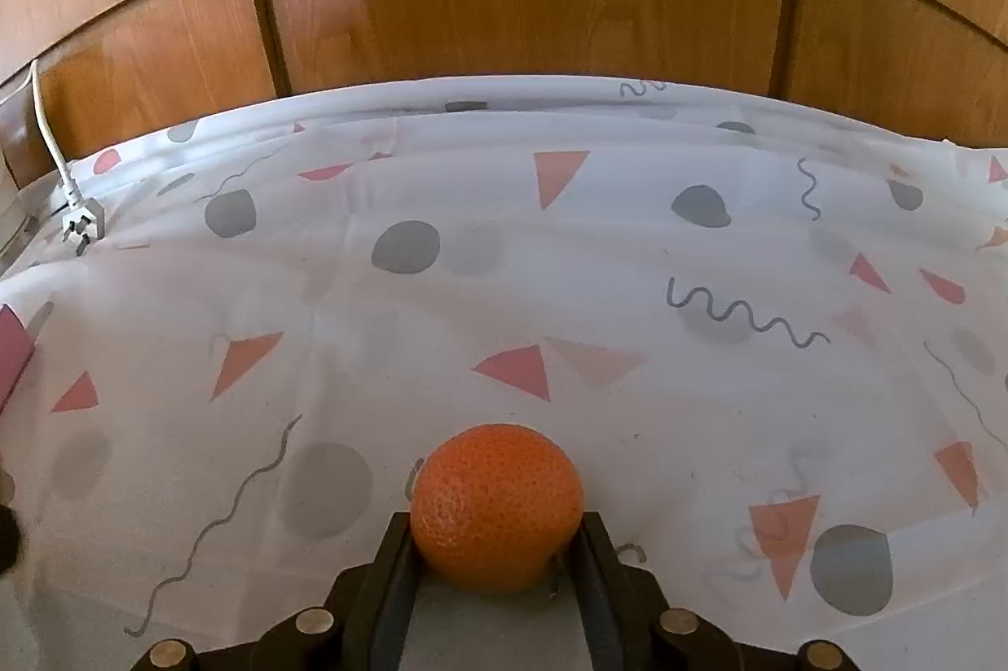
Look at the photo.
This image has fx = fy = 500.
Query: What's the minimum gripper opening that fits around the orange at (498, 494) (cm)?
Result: I'd put it at 3.5 cm.
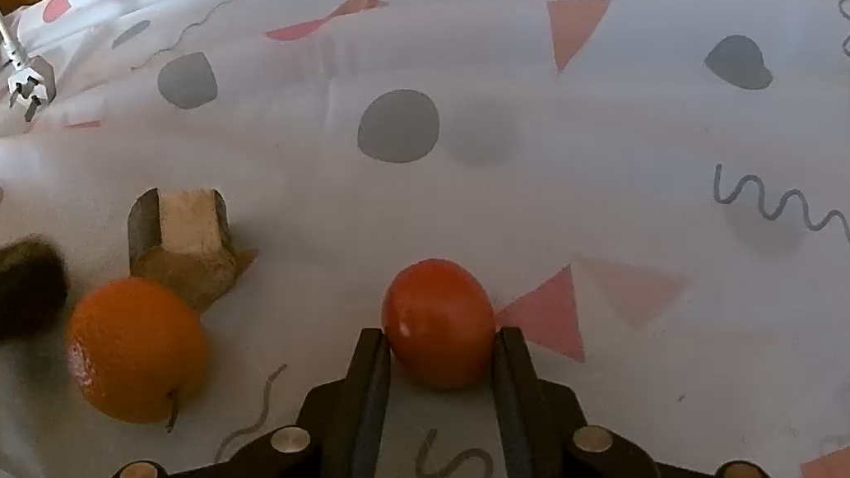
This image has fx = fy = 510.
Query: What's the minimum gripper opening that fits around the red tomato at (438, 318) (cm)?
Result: I'd put it at 2.5 cm.
